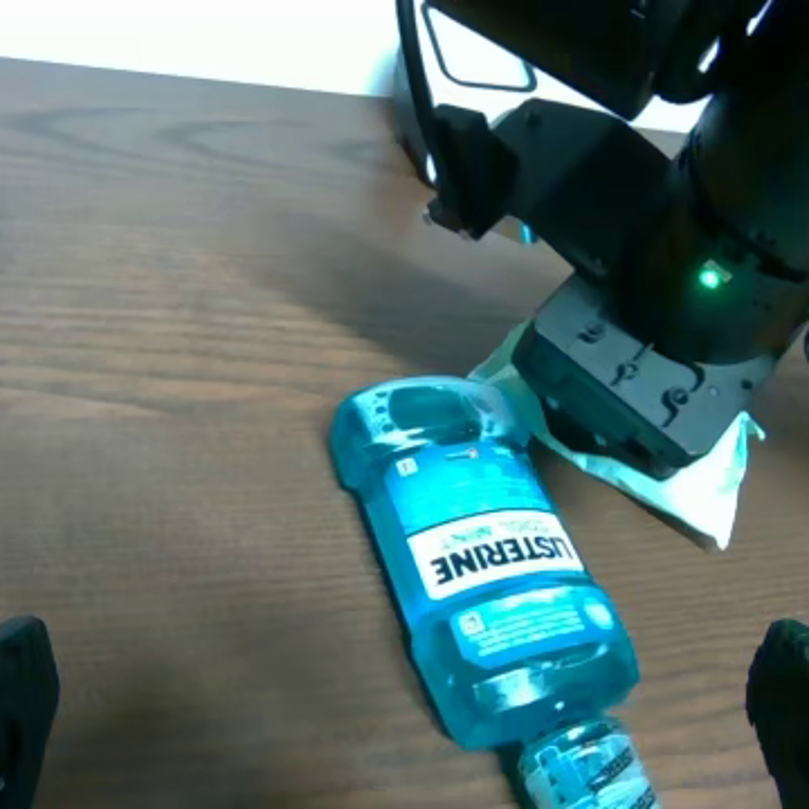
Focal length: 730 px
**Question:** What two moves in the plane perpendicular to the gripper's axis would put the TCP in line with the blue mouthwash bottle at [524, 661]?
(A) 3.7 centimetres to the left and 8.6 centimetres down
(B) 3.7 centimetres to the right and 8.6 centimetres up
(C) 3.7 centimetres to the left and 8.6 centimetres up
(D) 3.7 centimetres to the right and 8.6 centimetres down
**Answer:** (D) 3.7 centimetres to the right and 8.6 centimetres down

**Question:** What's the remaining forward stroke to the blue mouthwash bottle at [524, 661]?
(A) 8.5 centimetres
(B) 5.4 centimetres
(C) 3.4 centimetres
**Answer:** (A) 8.5 centimetres

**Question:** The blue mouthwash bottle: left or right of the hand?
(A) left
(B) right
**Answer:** (B) right

